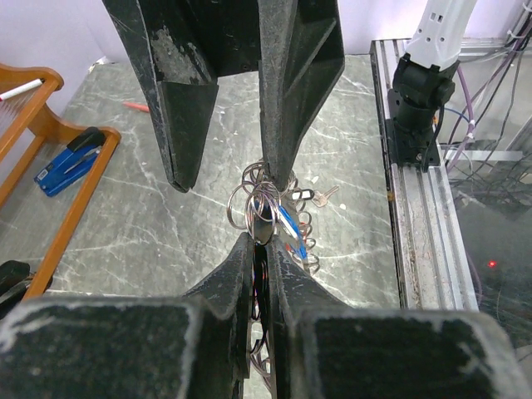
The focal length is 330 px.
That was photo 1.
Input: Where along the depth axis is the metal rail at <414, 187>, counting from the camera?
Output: around 539mm
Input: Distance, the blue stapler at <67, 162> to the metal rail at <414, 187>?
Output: around 620mm
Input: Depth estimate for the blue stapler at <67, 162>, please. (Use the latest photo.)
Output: around 600mm
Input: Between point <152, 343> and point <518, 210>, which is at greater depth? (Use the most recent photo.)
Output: point <518, 210>
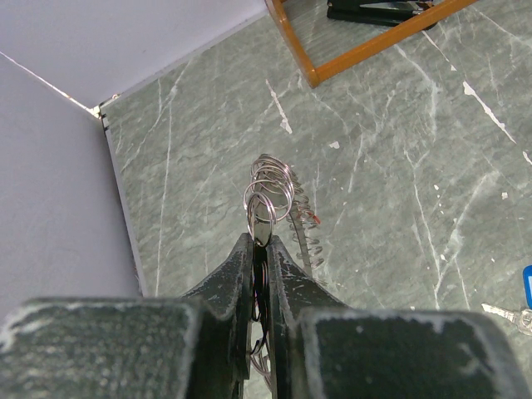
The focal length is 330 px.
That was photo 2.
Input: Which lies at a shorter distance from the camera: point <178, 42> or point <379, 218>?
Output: point <379, 218>
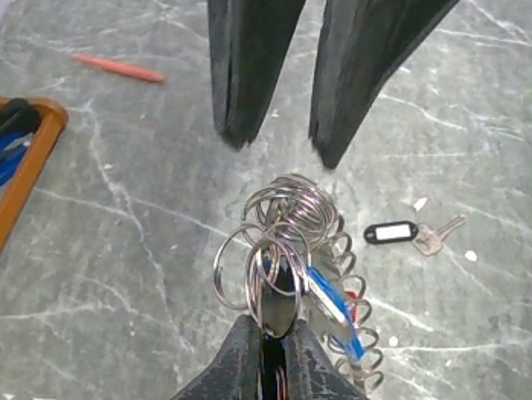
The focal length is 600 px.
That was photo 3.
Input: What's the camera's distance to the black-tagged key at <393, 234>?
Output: around 538mm
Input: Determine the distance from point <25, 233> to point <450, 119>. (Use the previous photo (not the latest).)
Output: around 524mm
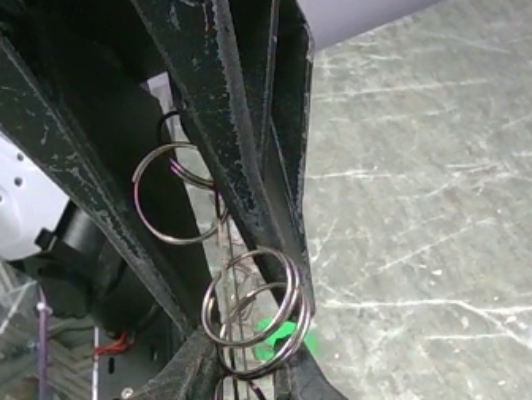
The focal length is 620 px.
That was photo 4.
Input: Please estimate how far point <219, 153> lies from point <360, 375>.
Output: around 364mm
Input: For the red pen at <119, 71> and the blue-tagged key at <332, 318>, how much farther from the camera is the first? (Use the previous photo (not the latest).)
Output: around 604mm
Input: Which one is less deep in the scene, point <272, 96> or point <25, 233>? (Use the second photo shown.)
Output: point <25, 233>
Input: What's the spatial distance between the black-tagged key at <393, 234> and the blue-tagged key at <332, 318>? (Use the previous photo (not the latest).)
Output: around 405mm
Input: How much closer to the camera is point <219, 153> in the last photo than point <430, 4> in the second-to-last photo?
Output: 30mm
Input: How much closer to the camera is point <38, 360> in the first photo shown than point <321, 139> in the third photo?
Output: 111mm
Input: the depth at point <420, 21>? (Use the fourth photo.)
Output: around 667mm
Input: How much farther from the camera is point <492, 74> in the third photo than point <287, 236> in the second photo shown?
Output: 225mm
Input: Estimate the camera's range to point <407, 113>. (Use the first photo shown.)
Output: around 557mm
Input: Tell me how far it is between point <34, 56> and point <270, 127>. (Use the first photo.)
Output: around 815mm
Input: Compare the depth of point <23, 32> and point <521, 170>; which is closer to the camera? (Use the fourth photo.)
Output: point <23, 32>
